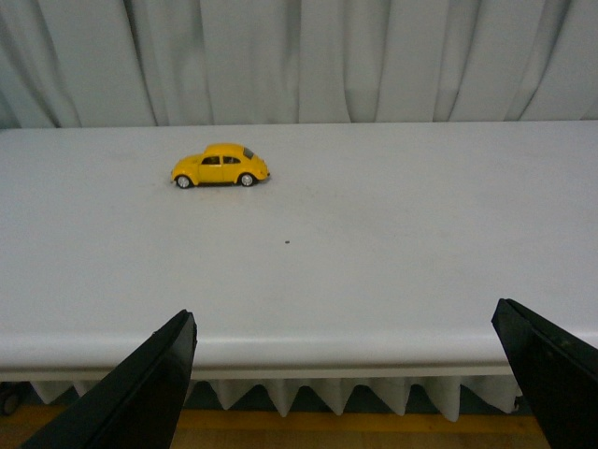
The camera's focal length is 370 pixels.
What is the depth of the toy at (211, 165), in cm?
48.7
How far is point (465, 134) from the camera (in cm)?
65.9
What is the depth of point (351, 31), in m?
0.585
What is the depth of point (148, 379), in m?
0.076
